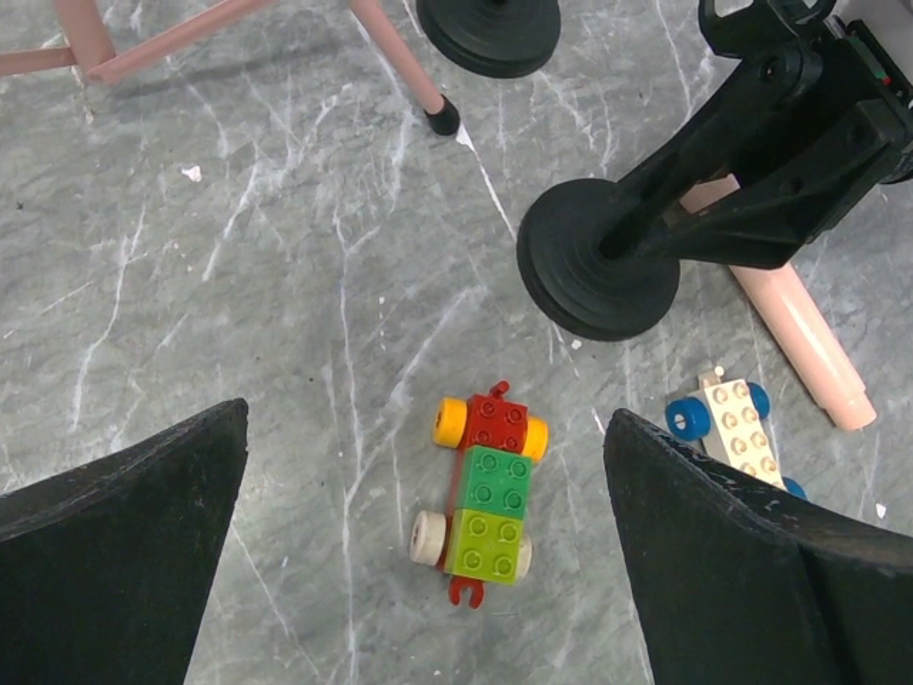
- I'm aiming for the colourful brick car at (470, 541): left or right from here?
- right
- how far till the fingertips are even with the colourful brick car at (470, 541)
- 0.035 m
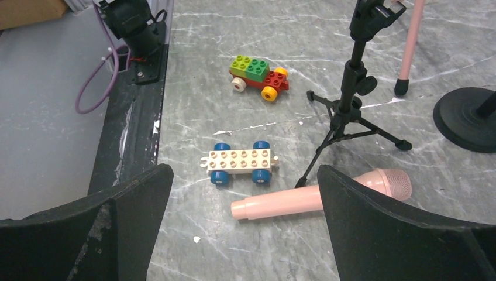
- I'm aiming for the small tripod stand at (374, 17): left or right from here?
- right
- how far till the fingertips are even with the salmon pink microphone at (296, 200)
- 0.073 m
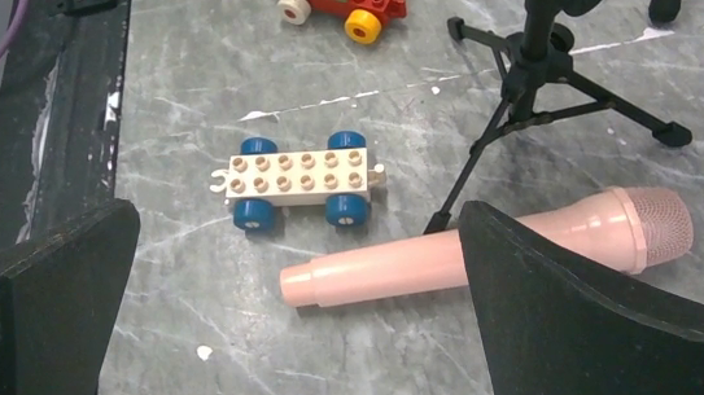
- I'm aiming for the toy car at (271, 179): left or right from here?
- left
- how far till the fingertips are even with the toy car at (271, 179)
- 0.145 m
